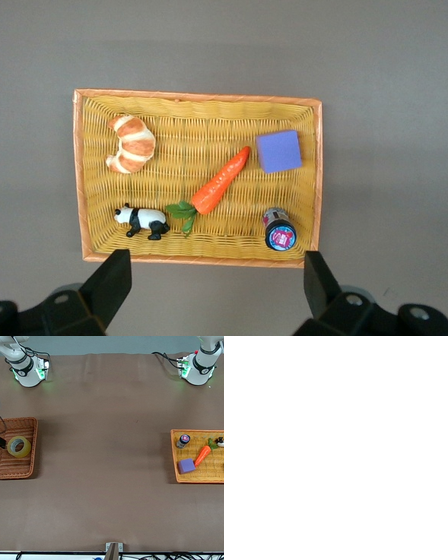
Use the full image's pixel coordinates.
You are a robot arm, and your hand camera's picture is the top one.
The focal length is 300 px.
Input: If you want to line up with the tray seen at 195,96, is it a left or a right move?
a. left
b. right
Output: a. left
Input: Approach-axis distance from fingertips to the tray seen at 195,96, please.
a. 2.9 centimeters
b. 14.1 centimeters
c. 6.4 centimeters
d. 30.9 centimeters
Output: d. 30.9 centimeters
